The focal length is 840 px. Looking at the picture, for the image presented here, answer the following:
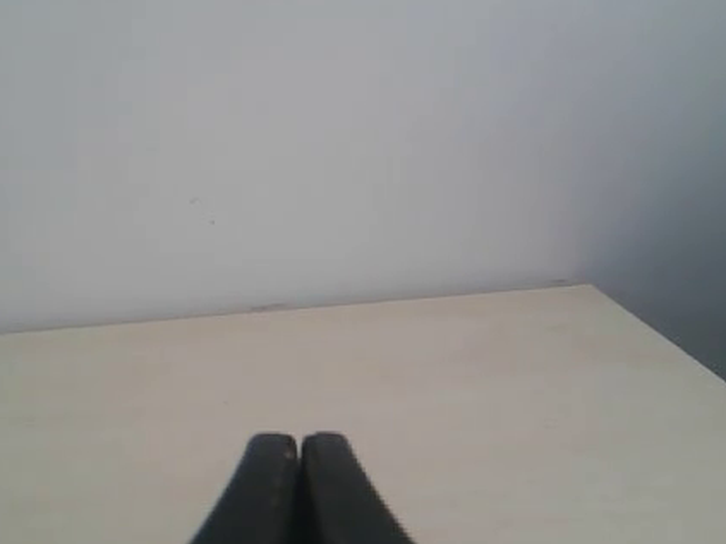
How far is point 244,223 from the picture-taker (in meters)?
0.701

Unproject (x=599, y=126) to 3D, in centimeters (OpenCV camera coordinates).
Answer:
(20.0, -12.4, 74.0)

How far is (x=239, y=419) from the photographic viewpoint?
56.6 cm

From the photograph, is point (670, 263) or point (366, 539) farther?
point (670, 263)

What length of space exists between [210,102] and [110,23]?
93 millimetres

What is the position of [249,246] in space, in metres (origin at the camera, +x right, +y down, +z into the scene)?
(-0.096, -0.022, 0.712)

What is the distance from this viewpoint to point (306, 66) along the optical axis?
654mm

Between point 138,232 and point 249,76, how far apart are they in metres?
0.157

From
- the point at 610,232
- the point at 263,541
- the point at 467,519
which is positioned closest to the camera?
the point at 263,541

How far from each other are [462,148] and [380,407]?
9.80 inches

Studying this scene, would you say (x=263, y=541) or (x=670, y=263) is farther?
(x=670, y=263)

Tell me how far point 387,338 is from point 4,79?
0.353m

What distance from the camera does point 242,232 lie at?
2.312ft

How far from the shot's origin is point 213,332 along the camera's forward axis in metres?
0.688

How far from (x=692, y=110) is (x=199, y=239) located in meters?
0.436

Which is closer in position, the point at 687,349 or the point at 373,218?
the point at 373,218

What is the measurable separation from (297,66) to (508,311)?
0.919ft

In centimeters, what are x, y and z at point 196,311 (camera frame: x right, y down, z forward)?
(-14.4, 3.4, 72.5)

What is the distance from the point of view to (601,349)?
27.15 inches

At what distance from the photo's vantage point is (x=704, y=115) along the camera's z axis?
2.496 ft

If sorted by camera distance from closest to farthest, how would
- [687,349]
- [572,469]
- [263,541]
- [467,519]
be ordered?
[263,541], [467,519], [572,469], [687,349]

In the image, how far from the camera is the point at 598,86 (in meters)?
0.722

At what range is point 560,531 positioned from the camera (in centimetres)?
47.6
